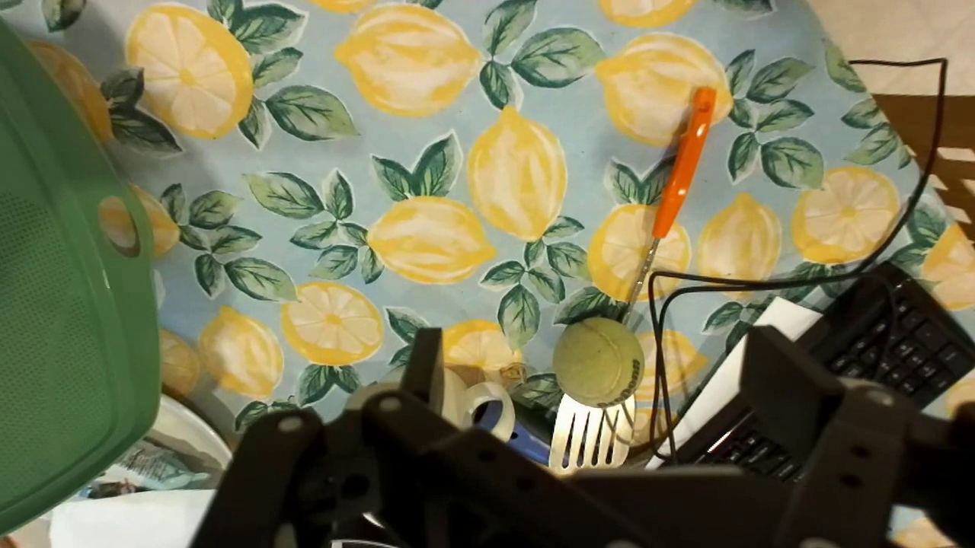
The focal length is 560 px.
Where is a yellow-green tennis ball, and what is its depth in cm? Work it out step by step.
Location: (598, 361)
Endpoints: (557, 341), (639, 382)
Size in pixels = sqrt((639 - 557)**2 + (382 - 341)**2) = 92 px
Real size ~ 6.3 cm
Distance from the camera = focal length * real size / size in pixels = 560 * 6.3 / 92 = 38.3 cm
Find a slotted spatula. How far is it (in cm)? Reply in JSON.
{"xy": [593, 434], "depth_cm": 45.5}
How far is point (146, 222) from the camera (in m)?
0.39
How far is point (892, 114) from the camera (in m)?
0.43
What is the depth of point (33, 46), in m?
0.34
